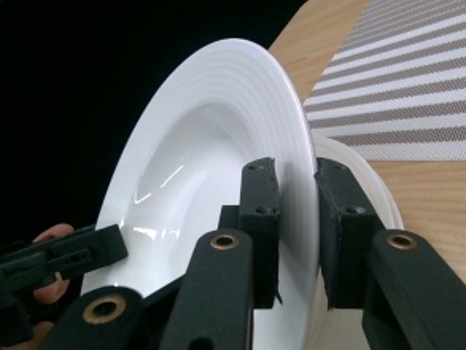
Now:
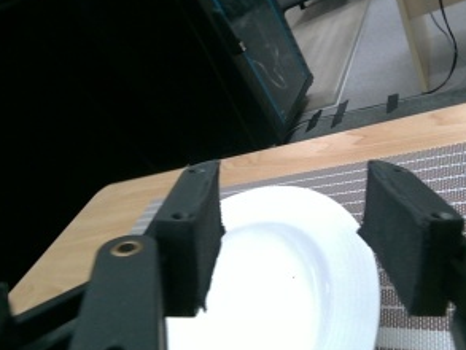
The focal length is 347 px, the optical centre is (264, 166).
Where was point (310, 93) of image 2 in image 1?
out of view
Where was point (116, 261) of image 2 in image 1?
on the gripper
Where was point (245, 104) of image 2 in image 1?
out of view
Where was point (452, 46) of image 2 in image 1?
out of view
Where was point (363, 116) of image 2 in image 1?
out of view
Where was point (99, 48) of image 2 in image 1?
out of view
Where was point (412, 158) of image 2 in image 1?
out of view
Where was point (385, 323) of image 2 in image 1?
out of view
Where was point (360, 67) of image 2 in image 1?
out of view
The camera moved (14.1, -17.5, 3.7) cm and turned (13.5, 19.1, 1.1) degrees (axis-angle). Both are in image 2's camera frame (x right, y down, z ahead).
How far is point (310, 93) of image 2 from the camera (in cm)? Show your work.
Same point in image 1: out of view, so can't triangulate
Depth by eye ≈ 205.0 cm
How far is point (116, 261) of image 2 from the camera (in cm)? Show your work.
Same point in image 1: it moves with the camera, so can't triangulate
Depth by eye ≈ 6.4 cm
